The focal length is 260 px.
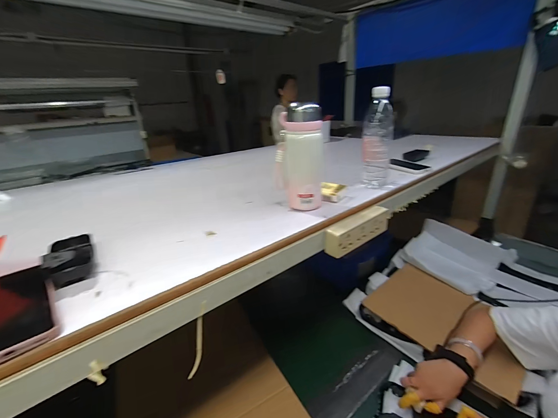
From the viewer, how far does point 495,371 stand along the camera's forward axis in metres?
0.677

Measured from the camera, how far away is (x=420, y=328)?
758 millimetres

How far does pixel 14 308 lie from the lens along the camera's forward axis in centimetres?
37.9

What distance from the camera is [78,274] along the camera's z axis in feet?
1.112

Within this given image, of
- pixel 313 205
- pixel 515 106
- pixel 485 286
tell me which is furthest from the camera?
pixel 515 106

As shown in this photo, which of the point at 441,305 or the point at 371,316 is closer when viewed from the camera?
the point at 441,305

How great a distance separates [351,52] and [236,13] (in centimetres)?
77.9

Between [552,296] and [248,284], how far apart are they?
1.033 meters

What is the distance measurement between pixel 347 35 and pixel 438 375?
1840 mm

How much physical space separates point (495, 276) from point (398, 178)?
1.934 ft

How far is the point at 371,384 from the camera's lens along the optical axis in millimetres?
671

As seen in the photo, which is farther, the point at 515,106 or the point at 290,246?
the point at 515,106

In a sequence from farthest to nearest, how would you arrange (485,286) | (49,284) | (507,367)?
(485,286) > (507,367) > (49,284)

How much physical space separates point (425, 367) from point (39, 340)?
0.695 m

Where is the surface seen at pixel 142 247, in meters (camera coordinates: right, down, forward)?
(-0.222, 0.063, 0.429)

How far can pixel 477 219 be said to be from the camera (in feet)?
4.972

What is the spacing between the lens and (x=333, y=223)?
1.652ft

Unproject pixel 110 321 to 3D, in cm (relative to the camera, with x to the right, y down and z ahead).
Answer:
(-18.3, 12.2, 28.6)

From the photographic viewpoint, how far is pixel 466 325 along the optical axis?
0.697 m

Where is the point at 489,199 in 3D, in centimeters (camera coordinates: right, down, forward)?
(110.0, -4.8, 137.3)

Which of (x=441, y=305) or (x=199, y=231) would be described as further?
(x=441, y=305)

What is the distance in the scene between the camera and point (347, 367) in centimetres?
70.1

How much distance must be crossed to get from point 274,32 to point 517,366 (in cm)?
173.6
